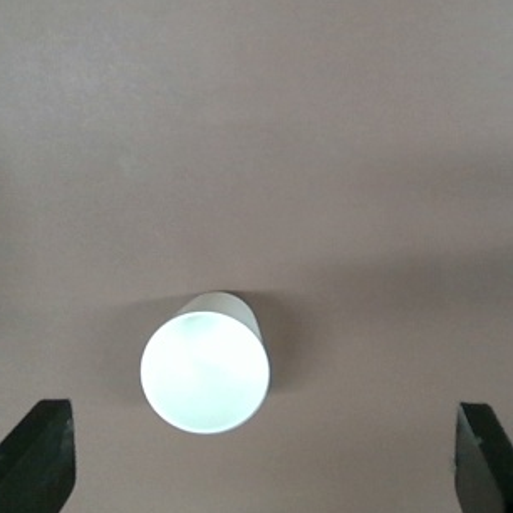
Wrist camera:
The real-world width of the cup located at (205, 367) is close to 80mm.
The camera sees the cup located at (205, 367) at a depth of 389mm.
